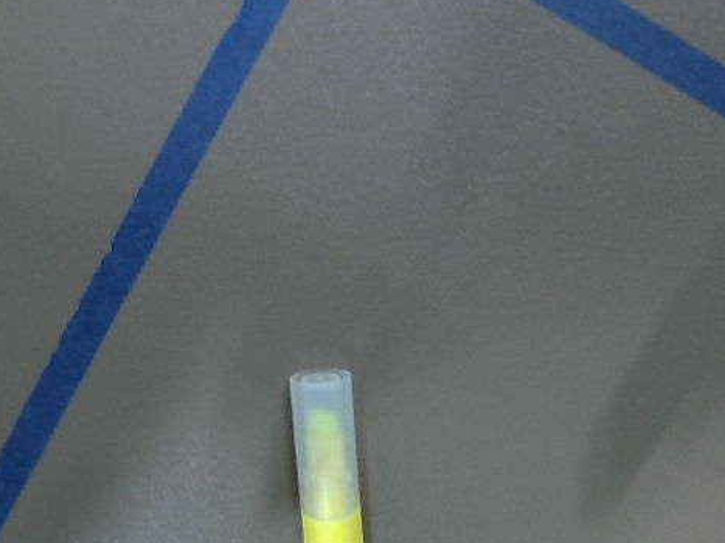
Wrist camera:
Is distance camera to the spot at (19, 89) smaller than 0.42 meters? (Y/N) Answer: Y.
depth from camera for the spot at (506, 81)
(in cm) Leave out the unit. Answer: 17.9
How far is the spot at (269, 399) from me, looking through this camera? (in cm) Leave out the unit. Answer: 18.6
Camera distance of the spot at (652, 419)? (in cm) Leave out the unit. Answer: 19.1
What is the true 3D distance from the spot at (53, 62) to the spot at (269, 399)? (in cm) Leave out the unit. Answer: 10.1
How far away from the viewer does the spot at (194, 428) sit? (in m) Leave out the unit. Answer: 0.186
